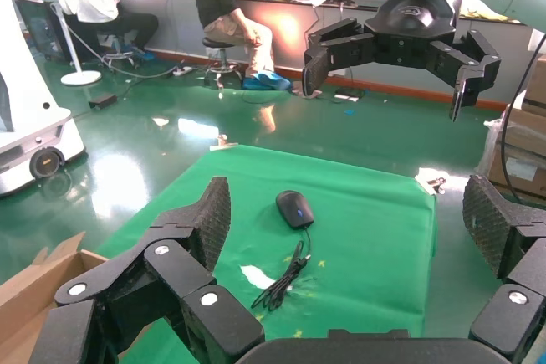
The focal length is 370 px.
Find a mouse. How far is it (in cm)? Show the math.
Location: (294, 209)
Edge pixels: (281, 216), (307, 203)
Size in the image = sqrt((307 - 281)^2 + (216 - 203)^2) = 29 px
True size: about 6.1 cm
Depth = focal length * true size / size in the image = 370 * 6.1 / 29 = 77.8 cm
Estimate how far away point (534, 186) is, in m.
1.96
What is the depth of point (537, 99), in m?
1.75
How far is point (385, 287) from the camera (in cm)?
63.0
